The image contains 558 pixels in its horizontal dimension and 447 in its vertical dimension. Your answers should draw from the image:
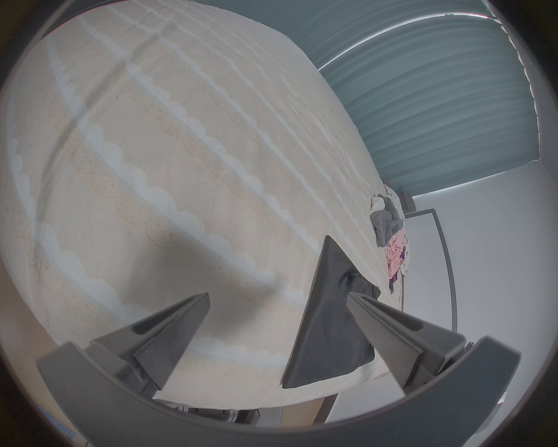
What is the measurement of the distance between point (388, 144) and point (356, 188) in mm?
1320

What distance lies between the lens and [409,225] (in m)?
1.241

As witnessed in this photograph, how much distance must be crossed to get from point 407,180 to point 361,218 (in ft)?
5.390

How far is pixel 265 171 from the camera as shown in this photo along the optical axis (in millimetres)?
177

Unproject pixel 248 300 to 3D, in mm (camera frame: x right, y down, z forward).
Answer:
(-27, 70, 127)

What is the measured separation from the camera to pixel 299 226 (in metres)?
0.198

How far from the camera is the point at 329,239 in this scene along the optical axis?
23.6 centimetres

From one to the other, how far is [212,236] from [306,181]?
172 mm

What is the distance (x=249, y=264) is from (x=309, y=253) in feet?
0.318

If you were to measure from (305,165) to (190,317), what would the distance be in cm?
25.3

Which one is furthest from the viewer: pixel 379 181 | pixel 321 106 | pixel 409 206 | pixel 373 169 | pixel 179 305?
pixel 409 206

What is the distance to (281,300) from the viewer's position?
15.2 centimetres

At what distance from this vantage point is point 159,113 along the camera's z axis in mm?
96

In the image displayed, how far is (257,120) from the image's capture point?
0.185 metres

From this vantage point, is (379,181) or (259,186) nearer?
(259,186)

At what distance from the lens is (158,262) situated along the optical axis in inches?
3.33

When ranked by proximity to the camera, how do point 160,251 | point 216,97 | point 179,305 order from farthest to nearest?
1. point 216,97
2. point 160,251
3. point 179,305

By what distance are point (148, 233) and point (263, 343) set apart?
0.139m

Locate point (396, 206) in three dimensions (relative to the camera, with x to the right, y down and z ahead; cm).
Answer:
(100.2, -14.8, 106.9)

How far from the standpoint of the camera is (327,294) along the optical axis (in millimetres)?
190

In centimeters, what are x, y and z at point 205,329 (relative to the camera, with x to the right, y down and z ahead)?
(-5.6, 8.2, 9.5)

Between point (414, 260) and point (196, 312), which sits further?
point (414, 260)

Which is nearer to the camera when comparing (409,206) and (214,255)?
(214,255)
